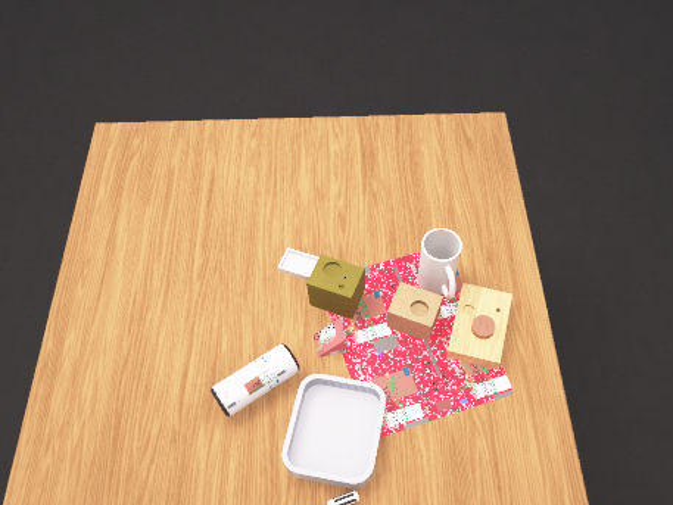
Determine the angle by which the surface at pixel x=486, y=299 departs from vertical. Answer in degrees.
90 deg.

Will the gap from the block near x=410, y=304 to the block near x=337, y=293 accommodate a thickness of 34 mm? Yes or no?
Yes.

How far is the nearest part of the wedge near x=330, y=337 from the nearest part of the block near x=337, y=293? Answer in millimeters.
25 mm.

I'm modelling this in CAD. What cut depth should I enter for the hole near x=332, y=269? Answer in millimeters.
6 mm.

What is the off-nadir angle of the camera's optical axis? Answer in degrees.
34 deg.

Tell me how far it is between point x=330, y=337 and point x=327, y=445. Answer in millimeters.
172 mm.

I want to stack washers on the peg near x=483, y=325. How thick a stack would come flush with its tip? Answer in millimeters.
12 mm.

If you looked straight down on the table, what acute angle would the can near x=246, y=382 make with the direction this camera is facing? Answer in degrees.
59 deg.

